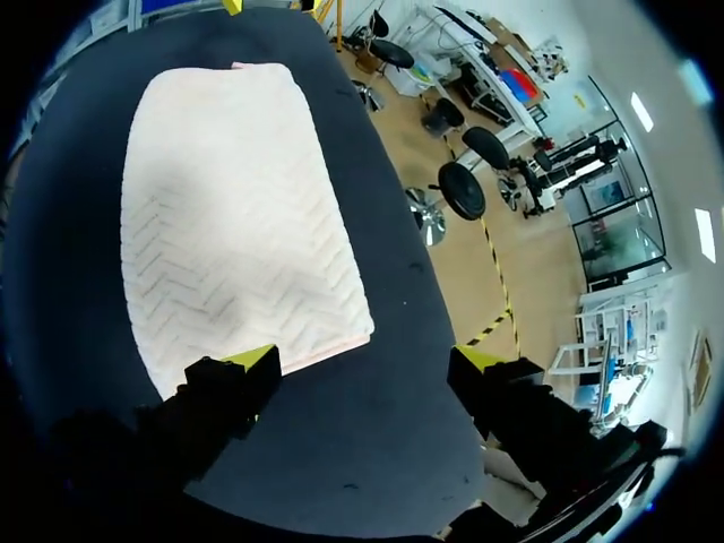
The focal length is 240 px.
Can you tell how far the surface at column 336, row 290 is from the camera? Give it in cm.
22.4
Range to the surface at column 246, row 154? Give it in cm.
20.8
How far is the surface at column 421, row 187 from me, looking through this camera? Give it in cm.
136.8
How much farther away does the surface at column 255, row 218 sit than the surface at column 292, row 363? Give it in cm.
3.4
What is the depth value of the surface at column 310, row 334? Give it in cm.
19.7
Give me the depth of the surface at column 377, row 466. Give it in cm.
20.3
